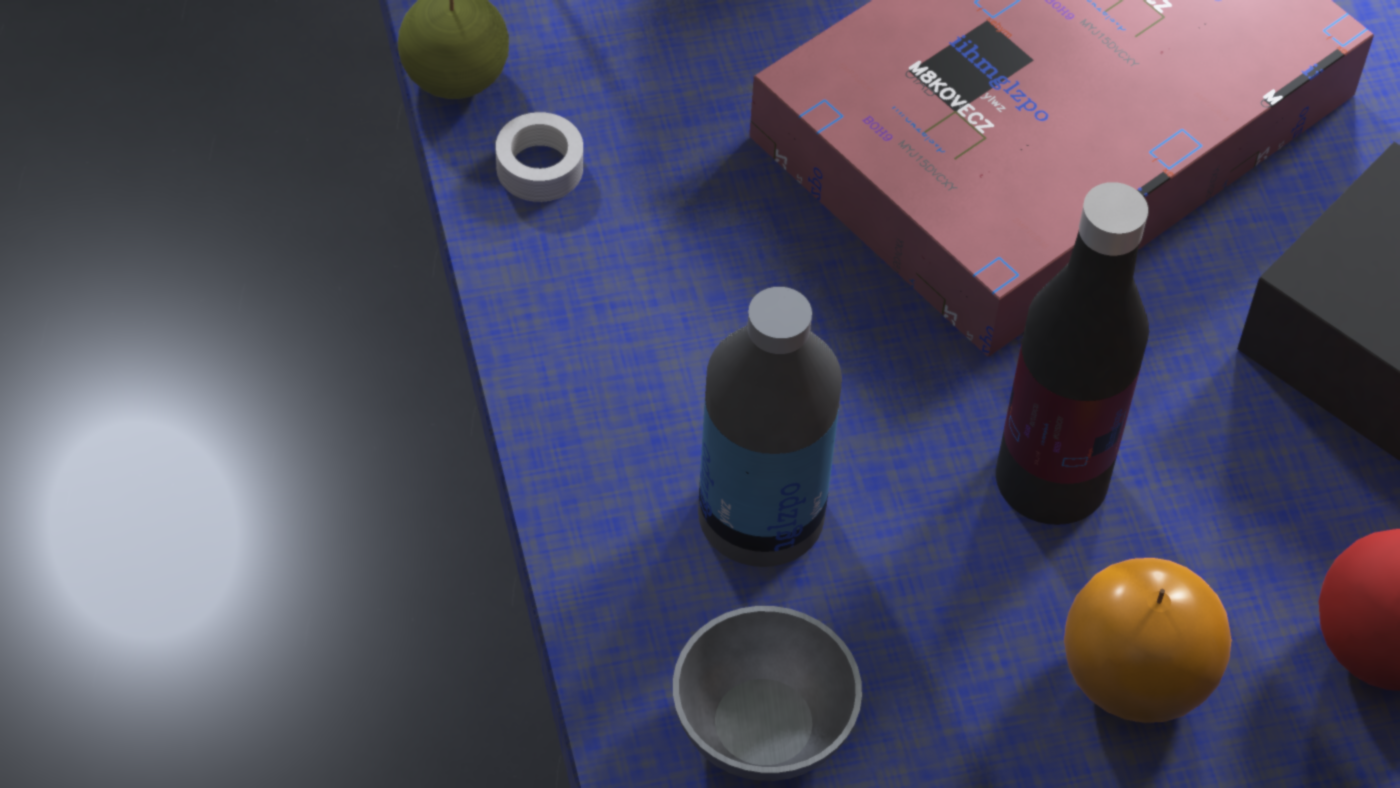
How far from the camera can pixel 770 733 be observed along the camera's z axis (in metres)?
1.52

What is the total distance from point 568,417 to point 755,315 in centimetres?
20.8

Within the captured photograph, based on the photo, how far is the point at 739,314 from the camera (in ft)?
5.47

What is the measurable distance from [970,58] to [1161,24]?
0.11 m

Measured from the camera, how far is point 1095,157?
1.67 meters

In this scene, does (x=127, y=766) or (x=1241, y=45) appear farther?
(x=127, y=766)

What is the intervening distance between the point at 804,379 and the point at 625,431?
0.18 m

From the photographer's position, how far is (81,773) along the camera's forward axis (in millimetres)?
2341

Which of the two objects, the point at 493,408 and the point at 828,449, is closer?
the point at 828,449

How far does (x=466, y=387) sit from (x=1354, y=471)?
1.08m

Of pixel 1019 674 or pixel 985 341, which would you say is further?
pixel 985 341

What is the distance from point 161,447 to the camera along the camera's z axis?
251.0 centimetres

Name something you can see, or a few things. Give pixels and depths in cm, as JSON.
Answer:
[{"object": "bottle", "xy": [1078, 368], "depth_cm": 148.4}]

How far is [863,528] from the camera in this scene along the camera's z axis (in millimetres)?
1594

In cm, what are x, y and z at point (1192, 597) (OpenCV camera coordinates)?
(24.0, 9.9, 149.2)

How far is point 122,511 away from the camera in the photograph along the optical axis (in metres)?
2.47

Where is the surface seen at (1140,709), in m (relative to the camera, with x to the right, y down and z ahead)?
(0.215, 0.154, 1.495)

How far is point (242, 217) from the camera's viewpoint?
264.5cm
